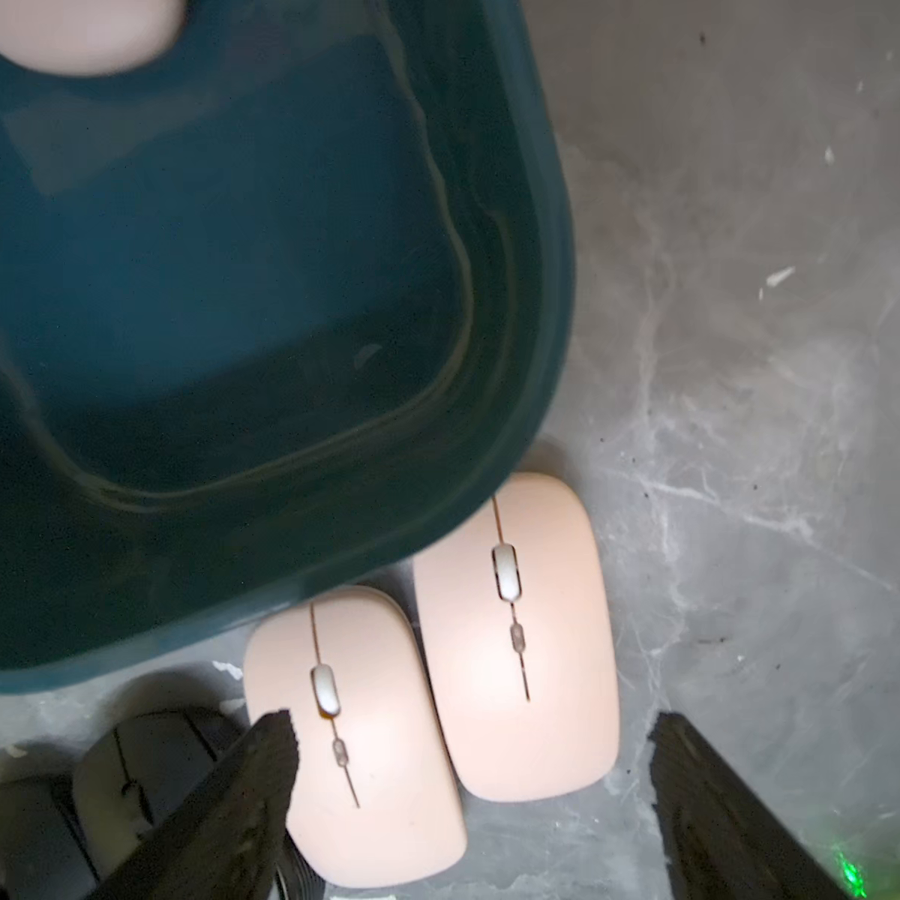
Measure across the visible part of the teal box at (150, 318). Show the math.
Physical size ≈ 13.9 cm
Endpoints: (150, 61), (150, 658)
Apparent size = 658 − 61 = 597 px
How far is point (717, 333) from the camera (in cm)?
15.6
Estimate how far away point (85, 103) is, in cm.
13.3
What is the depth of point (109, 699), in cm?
17.8
